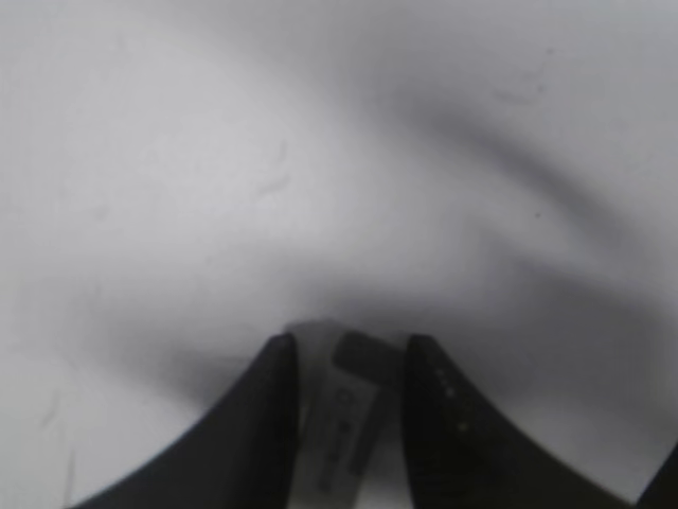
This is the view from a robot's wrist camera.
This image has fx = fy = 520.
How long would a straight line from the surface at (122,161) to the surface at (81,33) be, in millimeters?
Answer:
Around 27 millimetres
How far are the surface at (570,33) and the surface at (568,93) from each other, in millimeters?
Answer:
Around 11 millimetres
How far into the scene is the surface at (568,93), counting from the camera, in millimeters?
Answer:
Around 101 millimetres
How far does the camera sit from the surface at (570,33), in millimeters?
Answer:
Around 99 millimetres
